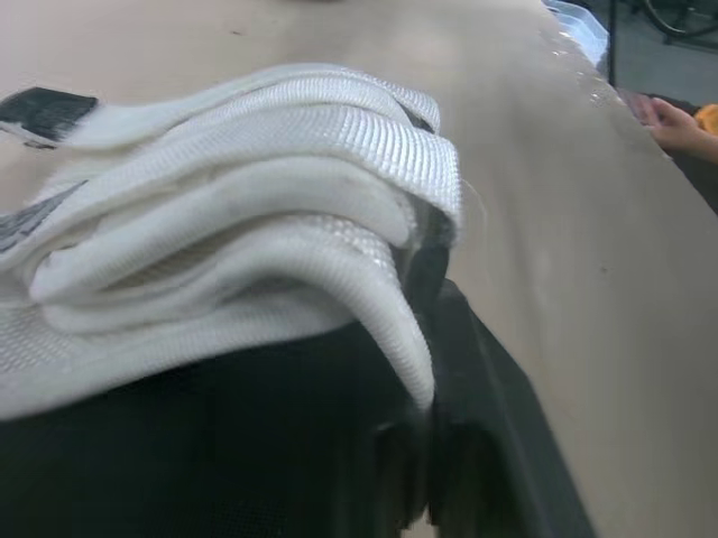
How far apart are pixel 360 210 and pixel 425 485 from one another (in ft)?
0.128

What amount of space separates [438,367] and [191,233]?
3.9 centimetres

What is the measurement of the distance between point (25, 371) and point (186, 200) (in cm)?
3.5

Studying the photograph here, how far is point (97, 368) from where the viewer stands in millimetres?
62

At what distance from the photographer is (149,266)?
0.213 ft

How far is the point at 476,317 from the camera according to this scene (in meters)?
0.066

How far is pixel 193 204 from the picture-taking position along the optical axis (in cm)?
6.2

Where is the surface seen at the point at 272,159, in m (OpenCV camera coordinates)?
(-0.012, -0.015, 0.060)

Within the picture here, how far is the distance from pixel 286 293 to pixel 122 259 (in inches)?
1.01

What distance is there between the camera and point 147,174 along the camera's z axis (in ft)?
0.209

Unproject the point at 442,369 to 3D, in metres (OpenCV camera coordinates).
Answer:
(0.011, 0.014, 0.060)

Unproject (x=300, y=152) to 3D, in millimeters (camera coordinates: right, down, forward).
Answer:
(-8, -15, 60)

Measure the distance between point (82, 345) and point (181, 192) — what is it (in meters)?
0.028

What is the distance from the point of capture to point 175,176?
0.206 ft

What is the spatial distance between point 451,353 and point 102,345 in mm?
51

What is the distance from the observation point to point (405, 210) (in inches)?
2.38

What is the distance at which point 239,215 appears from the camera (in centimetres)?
6.1

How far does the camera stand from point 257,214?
6.1 cm
